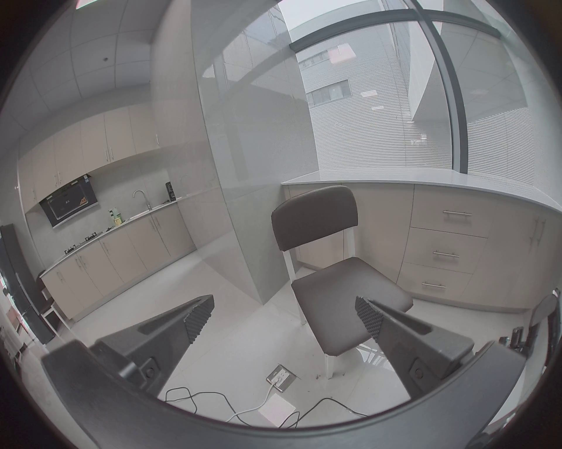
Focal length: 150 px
- Work out how far pixel (327,247) is from the camera's viewpoint.
- Estimated at 1043 millimeters.
- how far away is pixel (267,173) from the camera in this shot
- The camera is 929 millimeters from pixel (267,173).
- What's the z-distance of pixel (372,152) from the camera?
- Somewhere near 1024 millimeters.
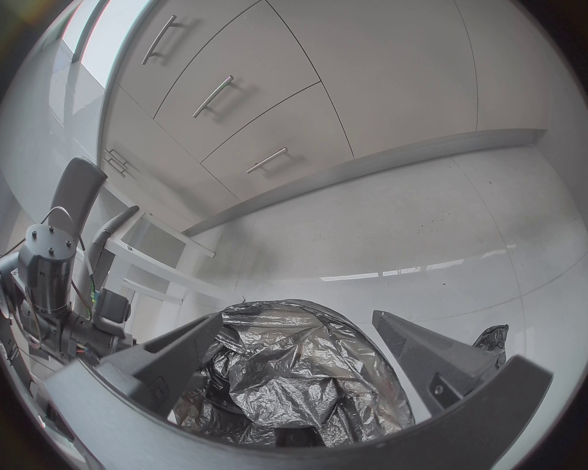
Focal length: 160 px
- Work out how far pixel (420,225) is from the camera's viewpoint.
- Estimated at 325 millimeters.
- how far away is pixel (250,94) from the camera in this shot
- The camera is 291 millimeters from pixel (250,94).
- What's the z-distance of pixel (408,173) from the camera?
- Somewhere near 413 millimeters.
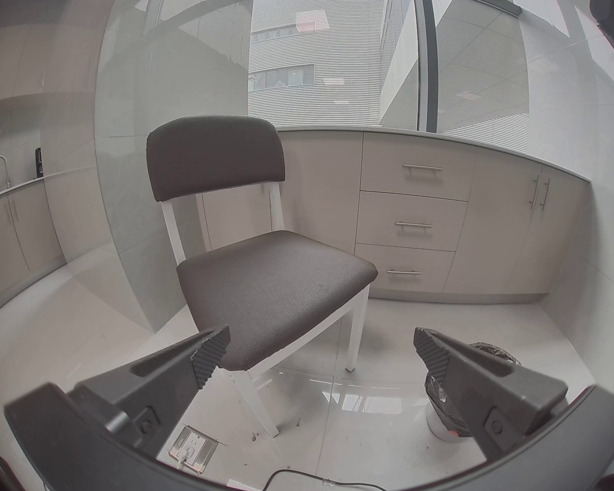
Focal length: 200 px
- Work out how far pixel (315,83) is from the camera's viewpoint.
- Estimated at 1016 millimeters.
- how far away is pixel (147,247) from the camera in this shot
- The camera is 684 millimeters from pixel (147,247).
- What's the z-distance of pixel (390,277) from the camera?
- Somewhere near 857 millimeters.
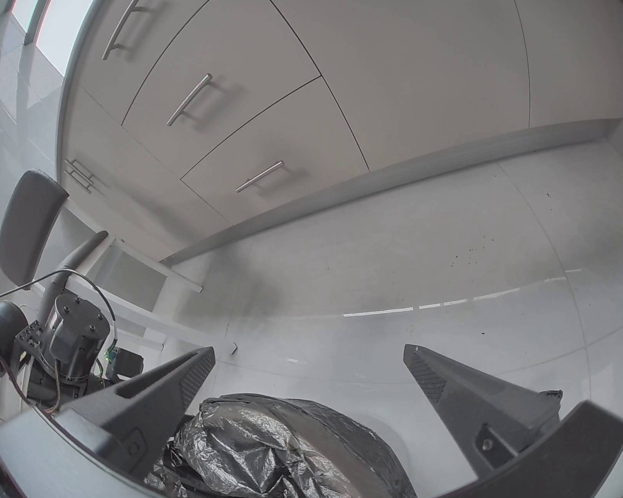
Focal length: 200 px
- Work out how far pixel (399,100) is from the camera's viewpoint.
- Estimated at 290 millimeters.
- how far away is pixel (453,317) from the camera in this shot
- The camera is 282 millimeters from pixel (453,317).
- What's the z-distance of pixel (165,281) from the camera?
- Somewhere near 1030 millimeters.
